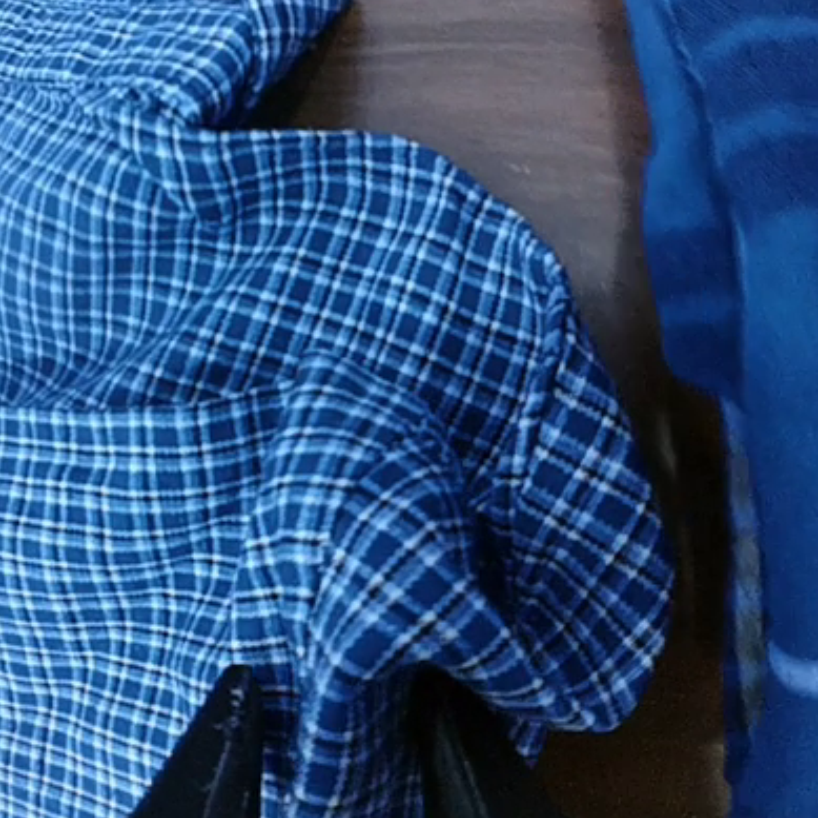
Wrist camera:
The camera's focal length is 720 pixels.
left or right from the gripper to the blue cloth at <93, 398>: left
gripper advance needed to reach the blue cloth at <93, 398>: 4.5 centimeters
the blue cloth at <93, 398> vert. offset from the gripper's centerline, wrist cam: 2.4 centimeters up
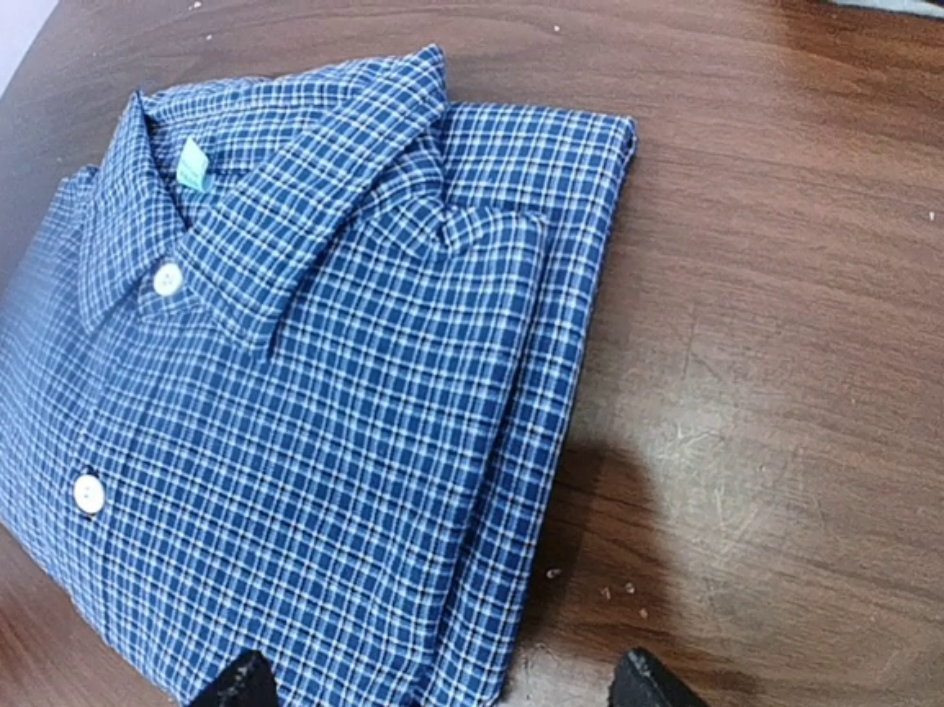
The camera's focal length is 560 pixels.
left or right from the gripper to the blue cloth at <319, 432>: left
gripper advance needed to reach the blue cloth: 7.0 centimeters
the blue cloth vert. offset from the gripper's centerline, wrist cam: 1.6 centimeters up
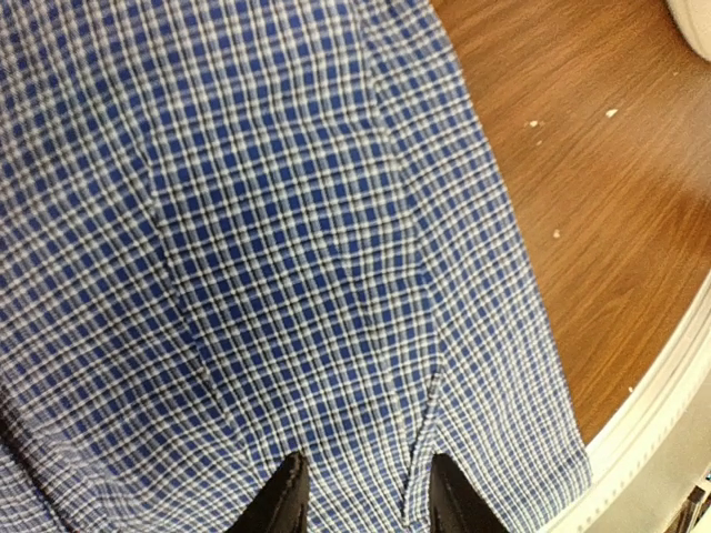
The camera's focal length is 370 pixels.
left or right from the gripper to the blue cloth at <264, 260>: left
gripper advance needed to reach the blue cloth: 3.9 centimeters
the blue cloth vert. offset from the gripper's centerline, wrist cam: 4.6 centimeters up
